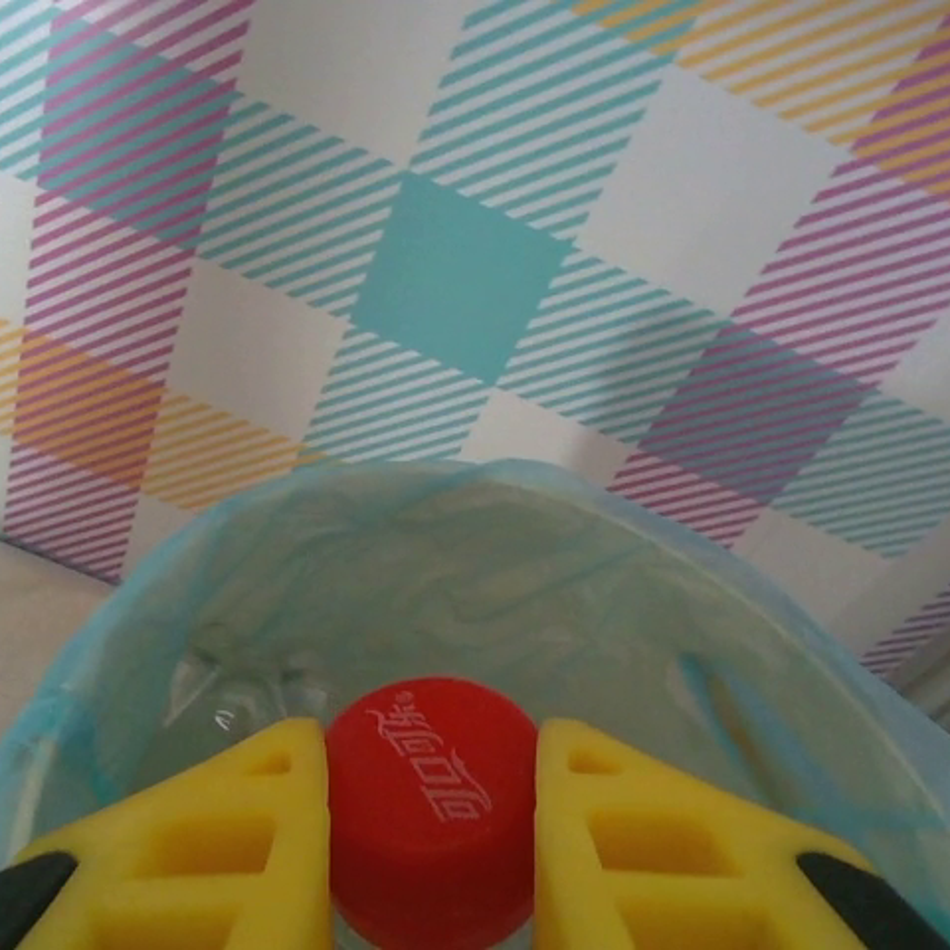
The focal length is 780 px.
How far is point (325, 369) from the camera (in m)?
0.439
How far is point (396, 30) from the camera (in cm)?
33.5
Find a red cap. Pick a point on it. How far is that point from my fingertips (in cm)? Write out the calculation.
Where the fingertips would meet: pixel (432, 771), depth ≈ 9.3 cm
Red cap: pixel (432, 757), depth ≈ 8.3 cm
Ahead = object depth - fingertip depth = 8.3 - 9.3 = -1.0 cm
Right of the fingertips ≈ 0.0 cm
Down from the fingertips ≈ -0.5 cm
Straight-line distance = √(ahead² + right² + down²) = √((-1.0)² + 0.0² + (-0.5)²) = 1.1 cm
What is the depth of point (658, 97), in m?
0.335
